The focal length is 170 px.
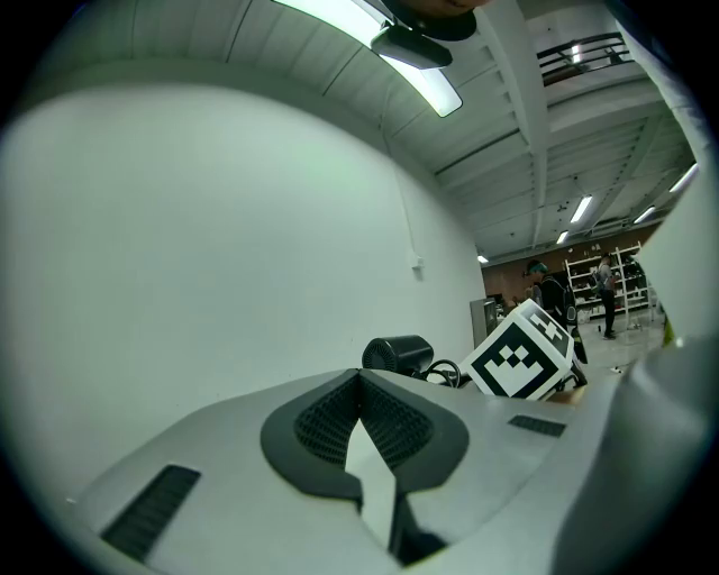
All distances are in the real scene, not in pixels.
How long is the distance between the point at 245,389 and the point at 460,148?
270.3 cm

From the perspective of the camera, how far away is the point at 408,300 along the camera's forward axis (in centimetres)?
92.2

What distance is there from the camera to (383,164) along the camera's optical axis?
105.1 centimetres

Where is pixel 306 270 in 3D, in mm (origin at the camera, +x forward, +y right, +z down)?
(565, -184, -61)

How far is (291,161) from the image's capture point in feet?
1.904

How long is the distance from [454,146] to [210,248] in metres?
2.415

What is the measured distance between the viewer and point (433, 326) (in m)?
1.061

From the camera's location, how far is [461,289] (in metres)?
1.593

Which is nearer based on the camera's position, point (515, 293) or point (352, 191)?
point (352, 191)

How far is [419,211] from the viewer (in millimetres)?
1260

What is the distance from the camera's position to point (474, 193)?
2464mm

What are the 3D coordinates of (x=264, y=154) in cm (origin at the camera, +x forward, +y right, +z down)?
(50.4, -36.8, -51.8)

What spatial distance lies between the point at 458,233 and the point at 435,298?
54.35 inches

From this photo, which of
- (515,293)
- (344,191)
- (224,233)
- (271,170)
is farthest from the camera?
(515,293)

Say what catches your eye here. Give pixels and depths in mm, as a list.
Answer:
- hair dryer [396, 353]: 218 mm

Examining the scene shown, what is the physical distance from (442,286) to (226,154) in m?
1.483

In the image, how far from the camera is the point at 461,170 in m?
1.765

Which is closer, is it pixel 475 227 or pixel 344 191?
pixel 344 191
